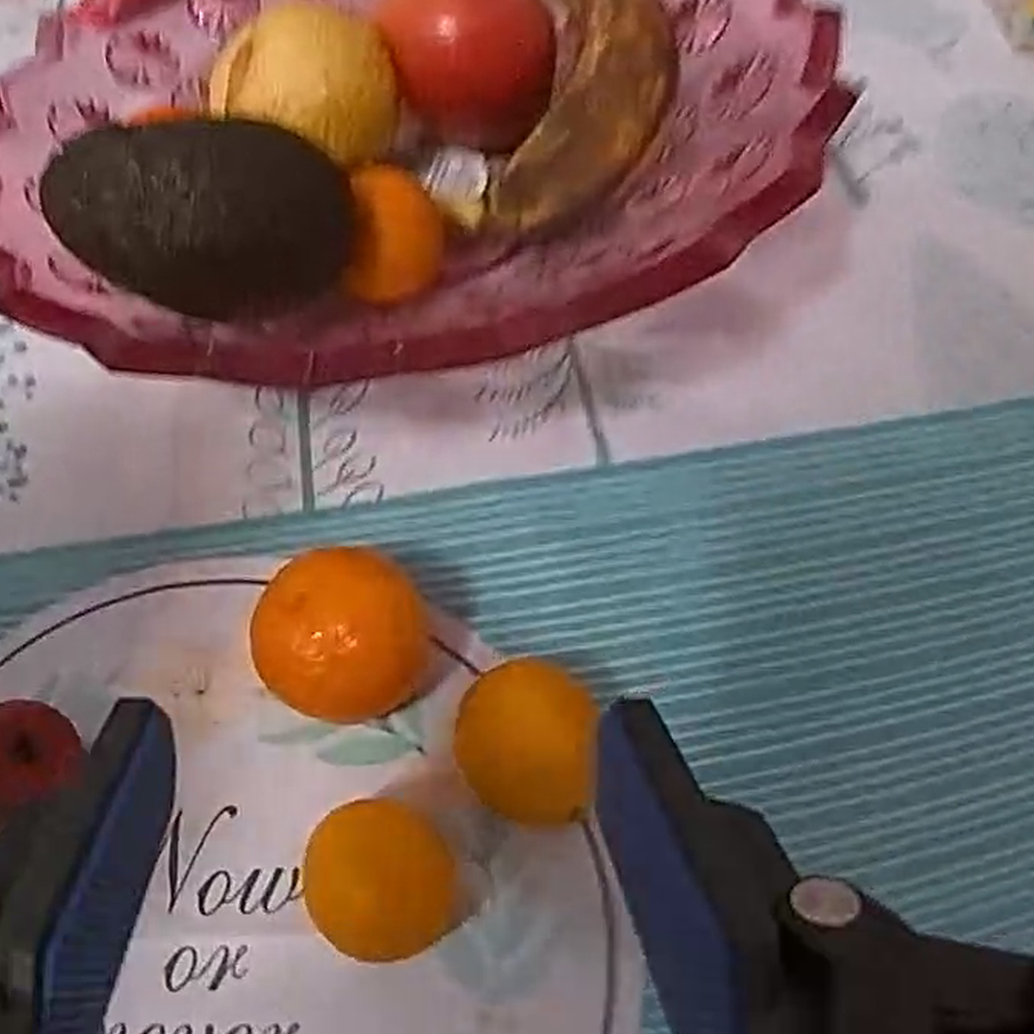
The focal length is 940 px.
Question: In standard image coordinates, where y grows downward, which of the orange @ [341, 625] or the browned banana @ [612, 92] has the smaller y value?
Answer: The browned banana.

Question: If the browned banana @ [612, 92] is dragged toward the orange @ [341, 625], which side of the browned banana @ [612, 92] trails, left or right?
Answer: Right.

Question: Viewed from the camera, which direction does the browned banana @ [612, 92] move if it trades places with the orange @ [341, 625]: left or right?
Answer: Left.

